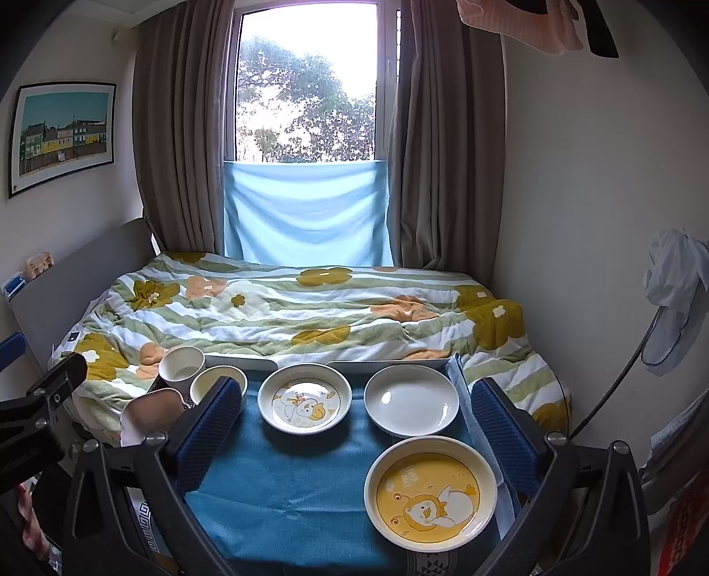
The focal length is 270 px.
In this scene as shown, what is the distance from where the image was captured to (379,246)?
60.36 inches

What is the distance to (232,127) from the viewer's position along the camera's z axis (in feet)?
3.83

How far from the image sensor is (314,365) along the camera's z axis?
19.55 inches

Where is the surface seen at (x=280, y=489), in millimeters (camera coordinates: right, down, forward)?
(-105, 264, 305)

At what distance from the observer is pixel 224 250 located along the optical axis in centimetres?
142.8

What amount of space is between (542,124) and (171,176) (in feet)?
5.75

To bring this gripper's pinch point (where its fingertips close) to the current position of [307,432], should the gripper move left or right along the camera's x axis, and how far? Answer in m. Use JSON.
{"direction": "left", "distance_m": 0.073}

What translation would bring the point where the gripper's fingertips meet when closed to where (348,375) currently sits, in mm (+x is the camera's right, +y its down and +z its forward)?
(-15, 104, 376)

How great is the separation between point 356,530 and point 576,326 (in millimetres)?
902

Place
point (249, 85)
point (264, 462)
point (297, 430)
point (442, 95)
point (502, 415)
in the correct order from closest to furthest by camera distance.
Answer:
point (502, 415) → point (264, 462) → point (297, 430) → point (442, 95) → point (249, 85)

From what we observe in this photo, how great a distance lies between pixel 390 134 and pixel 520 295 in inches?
39.35

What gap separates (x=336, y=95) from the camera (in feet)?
3.75

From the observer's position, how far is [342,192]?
1.38 meters

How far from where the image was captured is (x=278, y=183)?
1322mm

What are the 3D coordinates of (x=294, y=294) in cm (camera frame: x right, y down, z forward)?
(-24.8, -2.9, 108.7)

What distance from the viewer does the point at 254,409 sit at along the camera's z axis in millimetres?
427

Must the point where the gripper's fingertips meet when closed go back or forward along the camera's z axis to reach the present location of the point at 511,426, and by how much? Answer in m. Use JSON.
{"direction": "back", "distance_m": 0.048}

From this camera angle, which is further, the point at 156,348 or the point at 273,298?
the point at 273,298

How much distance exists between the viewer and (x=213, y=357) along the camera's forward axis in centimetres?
49.5

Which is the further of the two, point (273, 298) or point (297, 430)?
point (273, 298)

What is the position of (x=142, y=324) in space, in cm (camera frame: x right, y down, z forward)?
(-79.3, 8.6, 78.3)

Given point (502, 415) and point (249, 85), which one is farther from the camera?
point (249, 85)

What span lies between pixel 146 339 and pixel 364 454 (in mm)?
850

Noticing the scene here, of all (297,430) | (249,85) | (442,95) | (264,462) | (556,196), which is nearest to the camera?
(264,462)

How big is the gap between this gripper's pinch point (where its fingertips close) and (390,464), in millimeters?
284

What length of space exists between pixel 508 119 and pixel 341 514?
1.49 metres

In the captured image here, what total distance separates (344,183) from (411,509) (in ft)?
4.63
